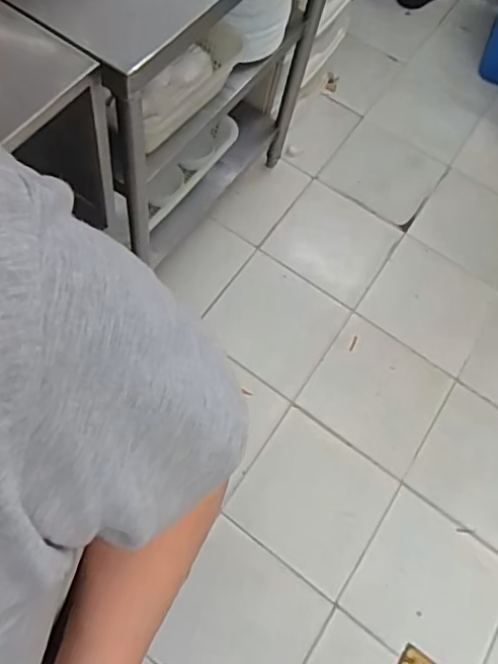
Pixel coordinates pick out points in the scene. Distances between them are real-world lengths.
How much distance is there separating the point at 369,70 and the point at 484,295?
805mm

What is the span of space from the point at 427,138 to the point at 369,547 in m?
1.181

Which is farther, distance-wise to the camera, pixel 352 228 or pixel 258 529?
pixel 352 228

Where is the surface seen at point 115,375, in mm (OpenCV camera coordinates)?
(-45, 14, 192)

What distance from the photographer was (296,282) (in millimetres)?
1538

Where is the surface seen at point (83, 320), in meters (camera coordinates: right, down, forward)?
(-0.050, -0.004, 0.171)

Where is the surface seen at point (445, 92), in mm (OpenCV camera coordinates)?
(622, -762, 1827)

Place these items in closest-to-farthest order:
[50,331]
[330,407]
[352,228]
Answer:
[50,331], [330,407], [352,228]

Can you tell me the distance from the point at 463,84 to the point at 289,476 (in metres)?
1.338

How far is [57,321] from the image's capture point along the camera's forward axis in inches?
6.36

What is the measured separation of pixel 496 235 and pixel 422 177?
0.263 metres

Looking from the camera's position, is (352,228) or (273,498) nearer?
(273,498)

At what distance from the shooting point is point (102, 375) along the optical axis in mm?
185

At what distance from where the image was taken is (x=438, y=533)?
1.358 metres

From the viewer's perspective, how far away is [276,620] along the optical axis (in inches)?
49.26

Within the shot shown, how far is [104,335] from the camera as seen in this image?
0.595ft

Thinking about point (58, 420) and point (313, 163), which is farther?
point (313, 163)

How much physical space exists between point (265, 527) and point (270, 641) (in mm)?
208

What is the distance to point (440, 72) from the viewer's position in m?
1.837

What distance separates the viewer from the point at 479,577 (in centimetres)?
132.5

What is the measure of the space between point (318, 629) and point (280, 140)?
114.1cm

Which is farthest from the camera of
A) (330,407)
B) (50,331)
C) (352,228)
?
(352,228)

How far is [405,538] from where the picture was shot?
1.345 m
